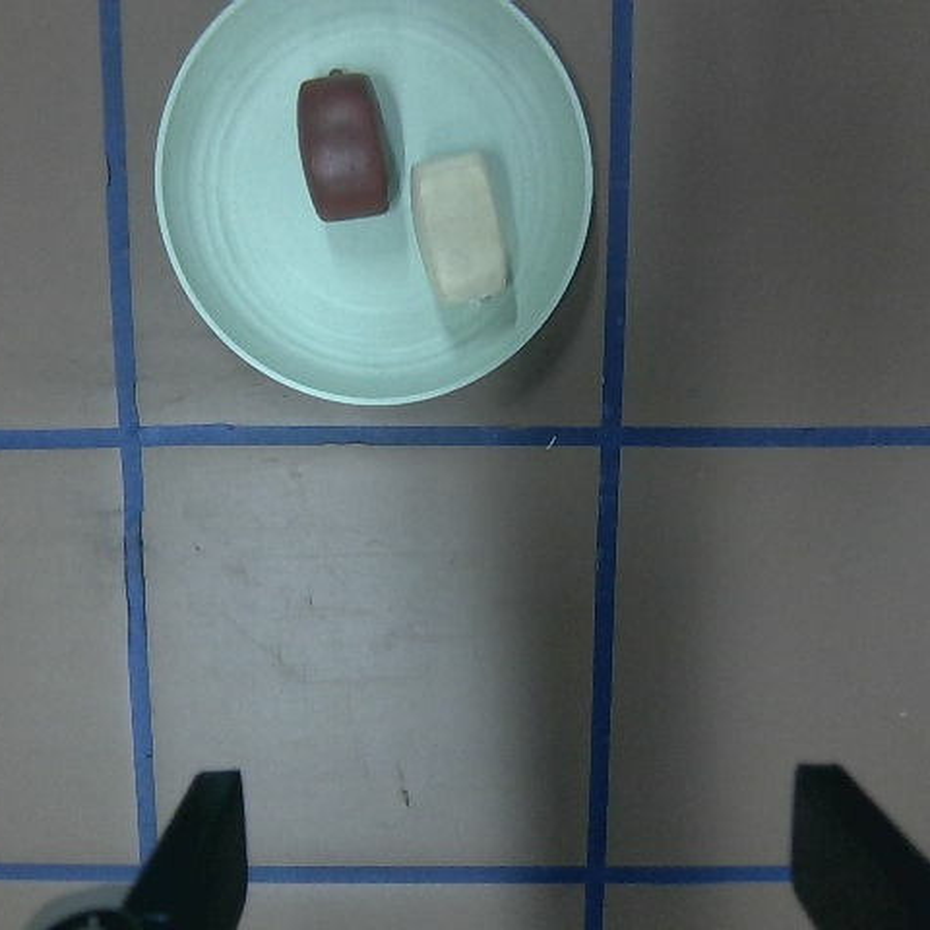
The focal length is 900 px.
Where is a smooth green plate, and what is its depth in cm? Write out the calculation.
Location: (328, 305)
Endpoints: (157, 202), (589, 202)
Span in the image = 589 − 157 = 432 px
True span ≈ 19.8 cm
Depth = focal length × true span / span in the image = 900 × 19.8 / 432 = 41.2 cm
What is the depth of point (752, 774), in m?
0.481
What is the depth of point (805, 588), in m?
0.465
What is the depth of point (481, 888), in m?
0.491
